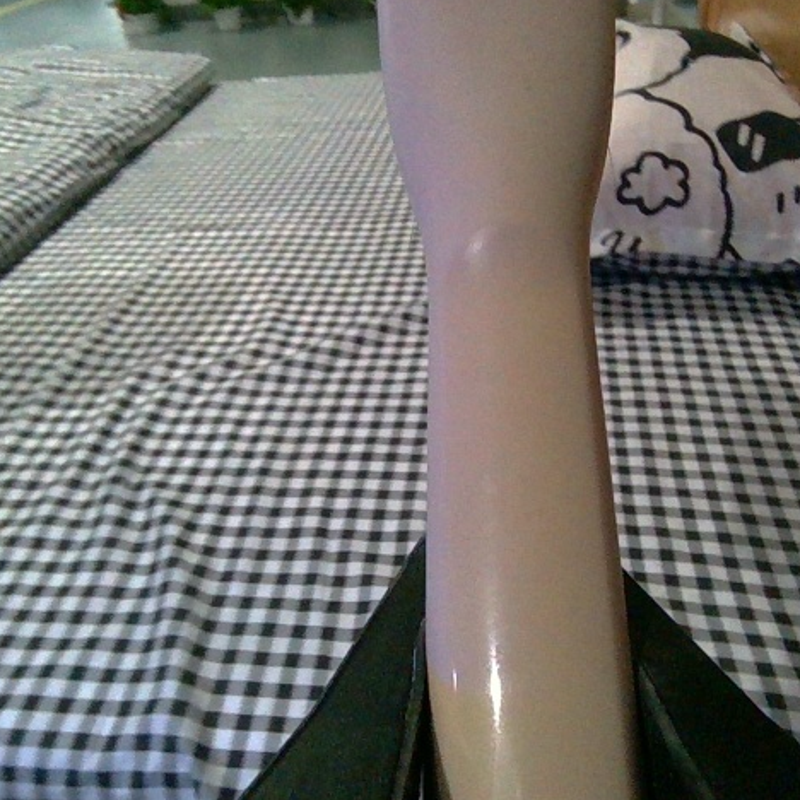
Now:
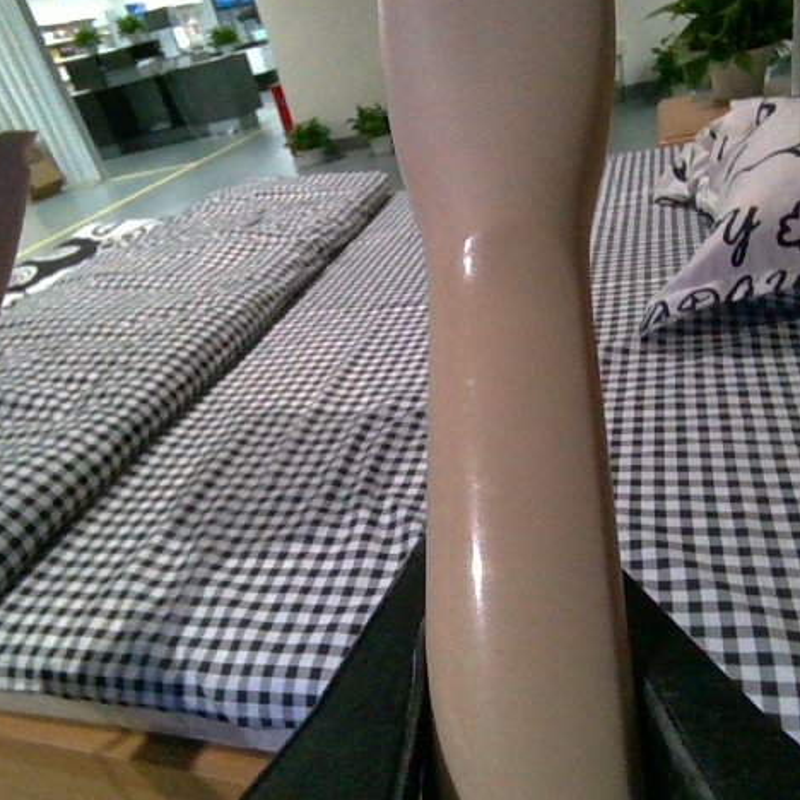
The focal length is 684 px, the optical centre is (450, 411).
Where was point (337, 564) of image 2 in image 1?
[69, 579]
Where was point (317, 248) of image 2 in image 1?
[108, 146]
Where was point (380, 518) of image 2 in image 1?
[133, 515]
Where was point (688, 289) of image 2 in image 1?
hidden
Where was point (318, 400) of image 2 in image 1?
[81, 349]
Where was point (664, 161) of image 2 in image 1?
hidden
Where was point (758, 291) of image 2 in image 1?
[592, 252]
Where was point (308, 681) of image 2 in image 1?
[9, 748]
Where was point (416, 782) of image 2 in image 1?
on the gripper
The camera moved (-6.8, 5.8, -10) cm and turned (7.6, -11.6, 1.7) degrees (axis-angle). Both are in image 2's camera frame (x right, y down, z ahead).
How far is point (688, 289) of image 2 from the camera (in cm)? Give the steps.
Match in image 1: hidden, so can't triangulate
Depth by eye ≈ 78.8 cm
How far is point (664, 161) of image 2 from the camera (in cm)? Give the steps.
Match in image 1: hidden, so can't triangulate
Depth by eye ≈ 139.0 cm
